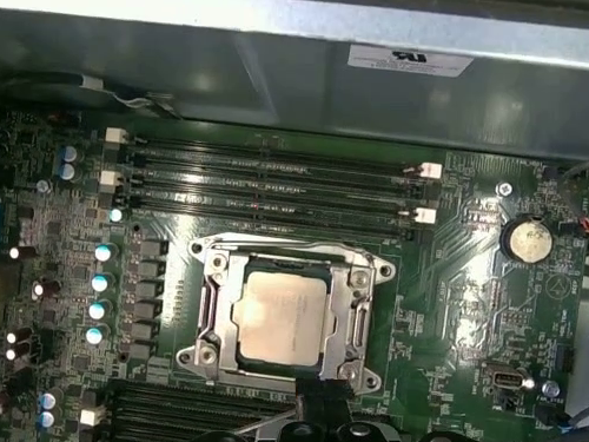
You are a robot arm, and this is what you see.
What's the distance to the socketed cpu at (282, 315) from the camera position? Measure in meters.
0.228 m
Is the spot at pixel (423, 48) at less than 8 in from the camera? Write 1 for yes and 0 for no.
1
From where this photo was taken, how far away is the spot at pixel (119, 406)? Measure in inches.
9.3 in
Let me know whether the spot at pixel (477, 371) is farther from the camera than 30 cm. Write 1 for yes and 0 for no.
0
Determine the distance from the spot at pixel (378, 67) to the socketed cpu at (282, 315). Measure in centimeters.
13.5 cm
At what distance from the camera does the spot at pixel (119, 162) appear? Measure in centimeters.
22.3 cm
